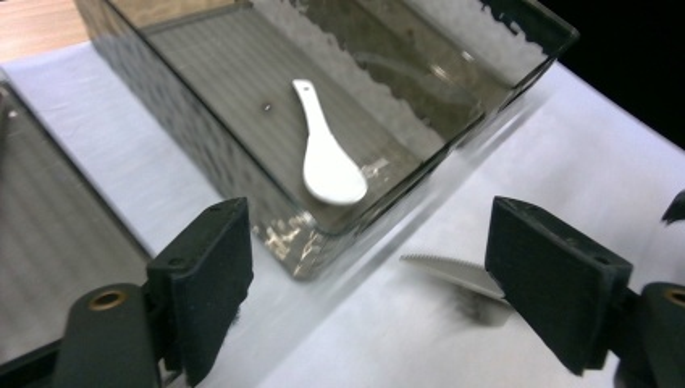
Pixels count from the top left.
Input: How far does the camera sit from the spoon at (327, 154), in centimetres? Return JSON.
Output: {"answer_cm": 25.9}
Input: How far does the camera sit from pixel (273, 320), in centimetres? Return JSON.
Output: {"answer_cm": 20.6}
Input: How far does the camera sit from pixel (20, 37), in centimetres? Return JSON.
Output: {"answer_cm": 25.9}
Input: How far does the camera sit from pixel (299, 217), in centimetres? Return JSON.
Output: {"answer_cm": 16.3}
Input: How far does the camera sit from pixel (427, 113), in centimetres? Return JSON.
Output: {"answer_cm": 28.6}
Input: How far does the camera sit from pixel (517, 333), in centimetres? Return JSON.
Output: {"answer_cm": 24.2}
